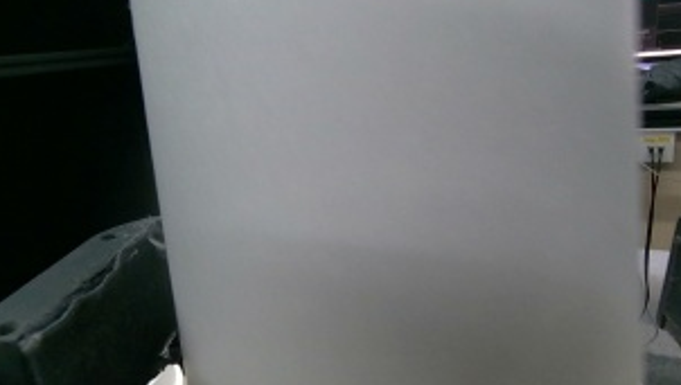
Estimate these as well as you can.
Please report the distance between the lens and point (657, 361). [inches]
53.5 in
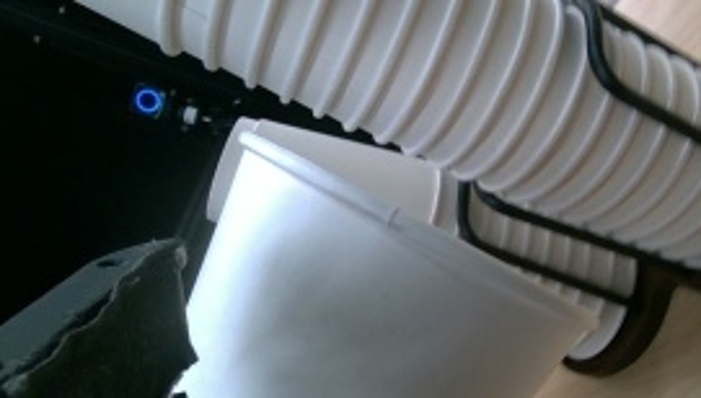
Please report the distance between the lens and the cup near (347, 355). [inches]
4.1 in
